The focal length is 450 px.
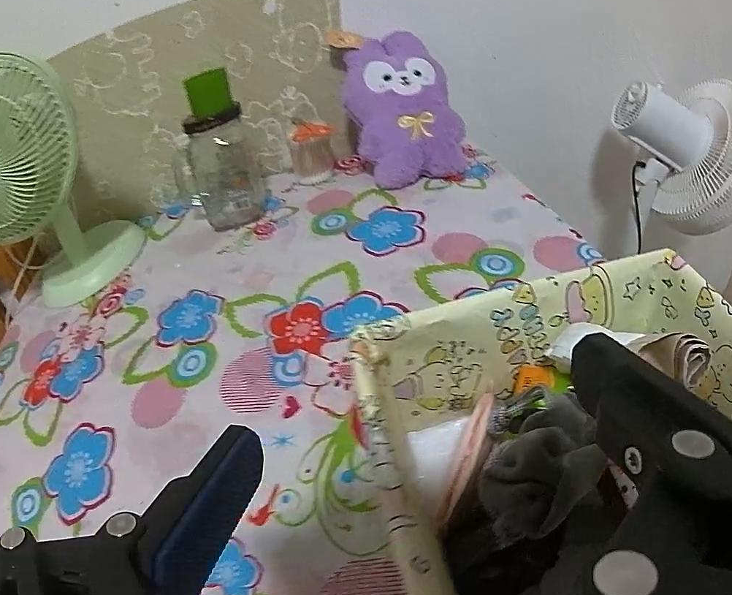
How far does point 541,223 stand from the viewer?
43.5cm

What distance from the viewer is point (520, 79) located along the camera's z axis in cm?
62.8

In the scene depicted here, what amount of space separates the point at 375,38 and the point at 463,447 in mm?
557

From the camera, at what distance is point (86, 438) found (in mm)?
313

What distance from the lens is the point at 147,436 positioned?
30.7 centimetres

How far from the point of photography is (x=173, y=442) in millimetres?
300

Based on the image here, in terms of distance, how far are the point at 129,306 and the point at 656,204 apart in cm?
78.4

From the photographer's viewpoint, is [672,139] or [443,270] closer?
[443,270]

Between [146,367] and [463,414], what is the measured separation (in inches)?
10.99

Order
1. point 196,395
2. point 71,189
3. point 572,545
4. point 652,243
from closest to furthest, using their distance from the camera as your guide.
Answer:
point 572,545 < point 196,395 < point 71,189 < point 652,243

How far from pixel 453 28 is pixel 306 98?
0.771 feet

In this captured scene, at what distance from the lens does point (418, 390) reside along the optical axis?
0.236 metres

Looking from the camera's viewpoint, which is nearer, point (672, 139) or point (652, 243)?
point (672, 139)

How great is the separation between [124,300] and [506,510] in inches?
18.13

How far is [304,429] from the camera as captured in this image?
29.3 cm

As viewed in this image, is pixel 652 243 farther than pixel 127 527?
Yes

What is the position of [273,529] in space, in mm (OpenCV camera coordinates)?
(-60, 136, 239)

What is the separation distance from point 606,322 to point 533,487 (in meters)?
0.142

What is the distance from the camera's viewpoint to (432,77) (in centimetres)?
51.8

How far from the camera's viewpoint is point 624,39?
1.967 ft

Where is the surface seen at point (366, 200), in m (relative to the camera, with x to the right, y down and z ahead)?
(-0.001, -0.114, 0.524)

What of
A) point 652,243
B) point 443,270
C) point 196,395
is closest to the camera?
point 196,395

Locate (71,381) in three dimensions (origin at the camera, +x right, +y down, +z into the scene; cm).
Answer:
(-29.4, 7.8, 37.0)
